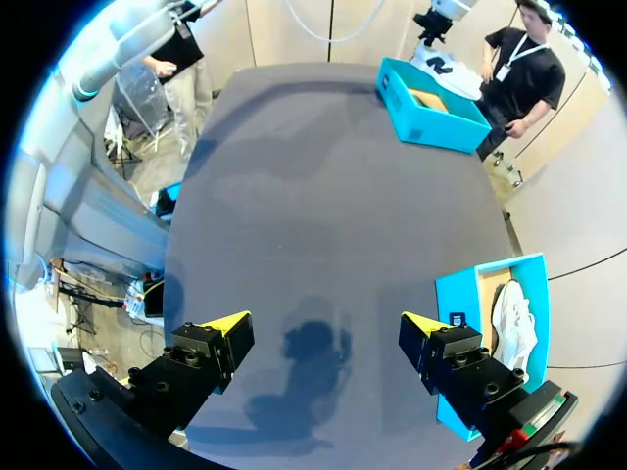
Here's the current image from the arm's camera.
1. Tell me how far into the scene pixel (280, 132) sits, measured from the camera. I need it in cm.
roughly 53.0 cm
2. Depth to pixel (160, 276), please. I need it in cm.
roughly 73.2 cm
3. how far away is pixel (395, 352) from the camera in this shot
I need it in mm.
roughly 367 mm
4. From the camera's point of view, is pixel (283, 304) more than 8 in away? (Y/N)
Y
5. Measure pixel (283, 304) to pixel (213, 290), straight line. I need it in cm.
roughly 16.1 cm
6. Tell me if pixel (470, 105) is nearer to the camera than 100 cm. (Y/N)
Y
